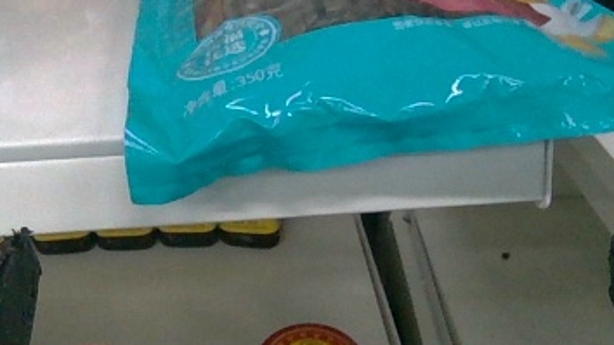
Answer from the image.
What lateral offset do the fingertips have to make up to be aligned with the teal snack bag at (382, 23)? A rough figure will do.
About 0.04 metres right, I think.
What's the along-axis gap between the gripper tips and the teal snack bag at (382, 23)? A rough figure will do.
0.17 metres along the approach axis.
